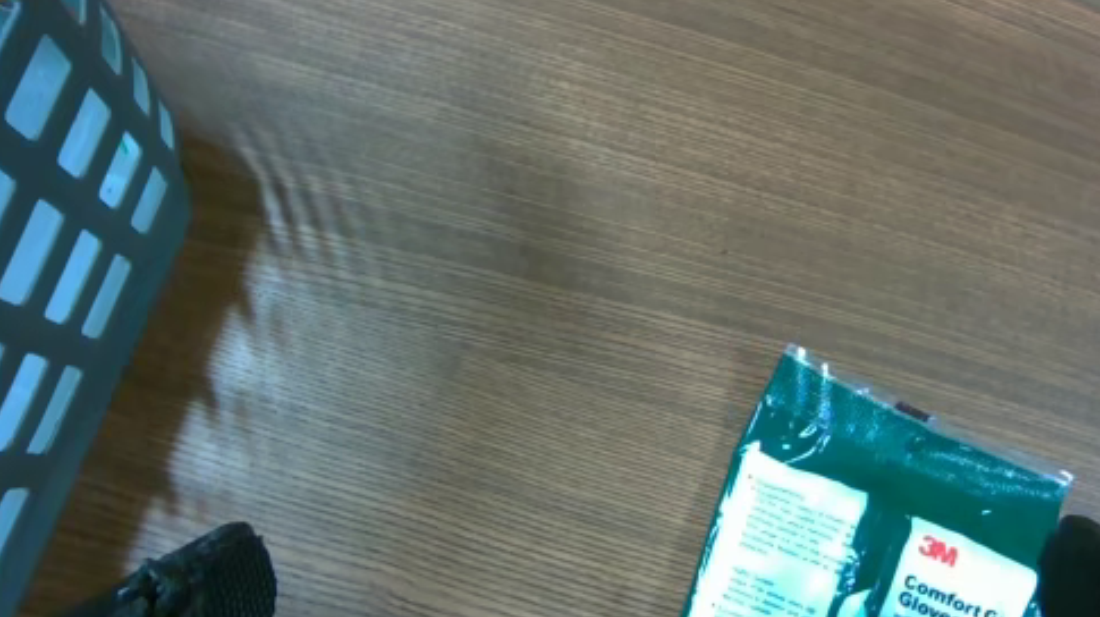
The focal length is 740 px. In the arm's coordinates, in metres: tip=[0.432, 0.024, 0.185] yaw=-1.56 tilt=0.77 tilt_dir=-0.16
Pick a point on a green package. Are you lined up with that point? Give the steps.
Green package: at (860, 606)
Spot straight below the gripper: (568, 540)
Error right in the picture: about 0.111 m
Error up in the picture: about -0.024 m
Picture right, in the arm's axes = (cos(yaw), sin(yaw)) = (cos(-1.56), sin(-1.56)) = (0.011, -1.000)
Picture up, in the arm's axes = (-sin(yaw), cos(yaw)) = (1.000, 0.011)
Move = error right * picture right + error up * picture up = 0.111 * (0.011, -1.000) + (-0.024) * (1.000, 0.011) = (-0.023, -0.111) m
Target = tip + move = (0.432, 0.024) + (-0.023, -0.111) = (0.409, -0.087) m
Distance to move = sqrt((-0.023)^2 + (-0.111)^2) = 0.113 m
Lined up (within 0.02 m)? 0.113 >= 0.02, so no
